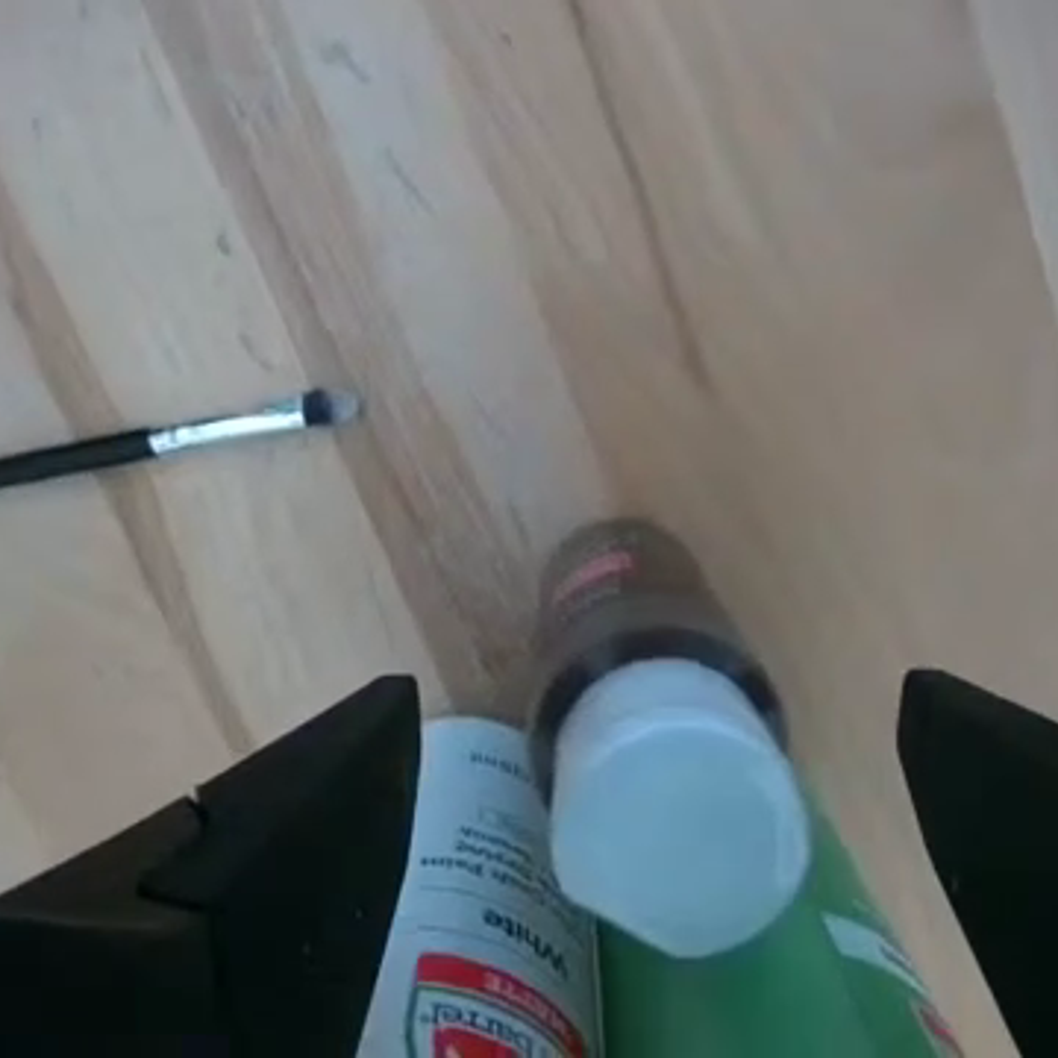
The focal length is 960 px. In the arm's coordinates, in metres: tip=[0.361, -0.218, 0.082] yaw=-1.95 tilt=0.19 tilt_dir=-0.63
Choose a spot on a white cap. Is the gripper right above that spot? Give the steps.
White cap: pixel (680, 839)
Spot straight below the gripper: (654, 704)
Error right in the image ≈ 0.001 m
Error up in the image ≈ -0.008 m
Image right, in the arm's axes = (cos(yaw), sin(yaw)) = (cos(-1.95), sin(-1.95)) = (-0.370, -0.929)
Image up, in the arm's axes = (-sin(yaw), cos(yaw)) = (0.929, -0.370)
Move = error right × image right + error up × image up = 0.001 × (-0.370, -0.929) + (-0.008) × (0.929, -0.370) = (-0.008, 0.002) m
New position = tip + move = (0.361, -0.218) + (-0.008, 0.002) = (0.353, -0.216) m
Length of the move = √((-0.008)² + 0.002²) = 0.008 m
Lined up (within 0.02 m)? 0.008 < 0.02, so yes
